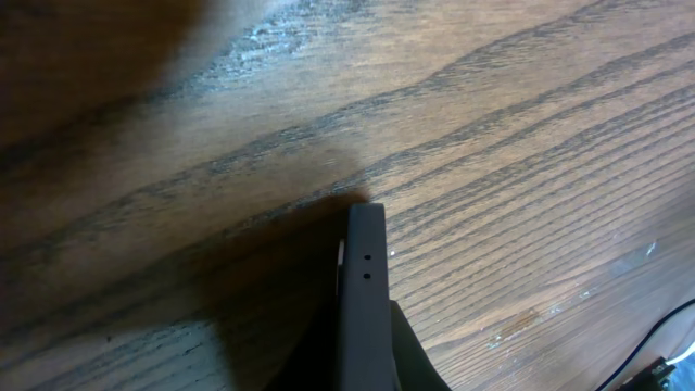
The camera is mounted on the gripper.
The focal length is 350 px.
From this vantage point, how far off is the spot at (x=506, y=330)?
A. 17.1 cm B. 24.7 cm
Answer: A
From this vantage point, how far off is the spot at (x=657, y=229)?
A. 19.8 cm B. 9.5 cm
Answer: A
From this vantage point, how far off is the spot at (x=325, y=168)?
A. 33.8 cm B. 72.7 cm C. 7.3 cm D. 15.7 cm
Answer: C
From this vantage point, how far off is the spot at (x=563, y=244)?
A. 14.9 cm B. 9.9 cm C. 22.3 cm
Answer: A
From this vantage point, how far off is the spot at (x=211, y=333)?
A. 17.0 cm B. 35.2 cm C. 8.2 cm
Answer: C
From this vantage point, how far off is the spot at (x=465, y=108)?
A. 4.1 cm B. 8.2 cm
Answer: B
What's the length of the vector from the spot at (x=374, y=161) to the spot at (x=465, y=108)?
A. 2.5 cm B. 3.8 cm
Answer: A
